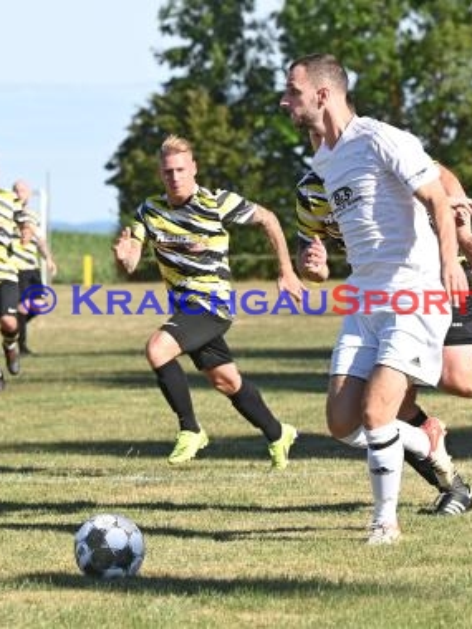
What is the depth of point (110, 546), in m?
7.66
